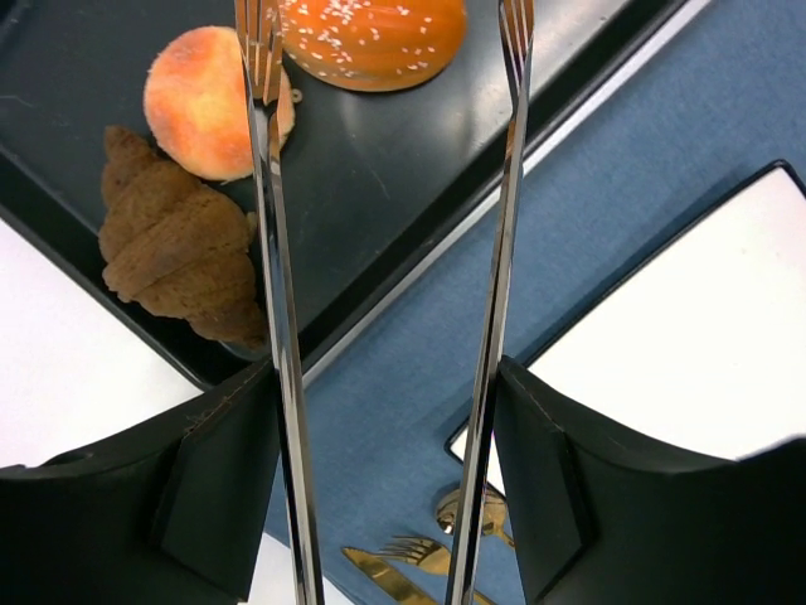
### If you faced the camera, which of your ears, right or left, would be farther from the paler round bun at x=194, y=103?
left

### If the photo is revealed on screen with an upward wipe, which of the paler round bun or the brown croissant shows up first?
the brown croissant

